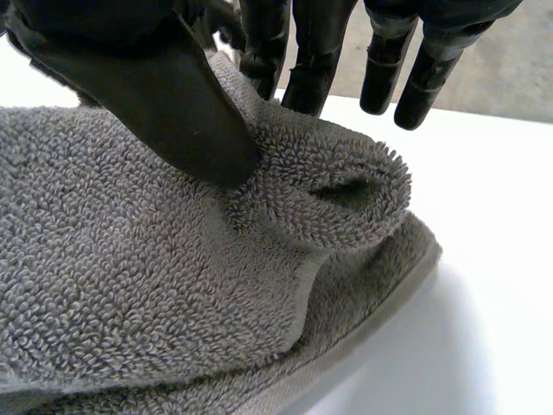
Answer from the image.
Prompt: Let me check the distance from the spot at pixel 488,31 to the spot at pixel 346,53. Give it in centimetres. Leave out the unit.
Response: 25.9

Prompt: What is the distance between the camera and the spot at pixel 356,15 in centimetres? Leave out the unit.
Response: 67.8

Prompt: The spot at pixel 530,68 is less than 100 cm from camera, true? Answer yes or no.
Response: yes

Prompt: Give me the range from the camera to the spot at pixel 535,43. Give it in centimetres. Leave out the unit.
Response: 51.6

